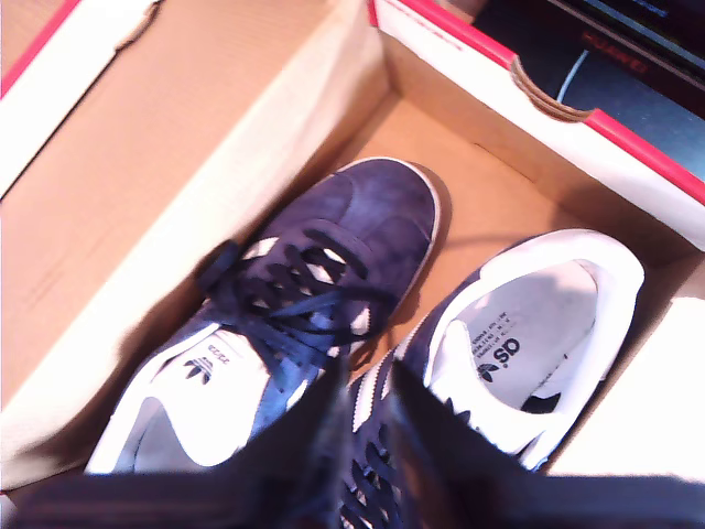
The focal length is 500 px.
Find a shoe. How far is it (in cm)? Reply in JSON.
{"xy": [508, 330], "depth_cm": 24.7}
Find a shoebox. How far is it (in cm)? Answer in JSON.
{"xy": [234, 104], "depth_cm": 24.7}
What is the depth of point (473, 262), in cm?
31.5
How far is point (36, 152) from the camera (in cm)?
36.7
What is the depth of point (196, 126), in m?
0.256
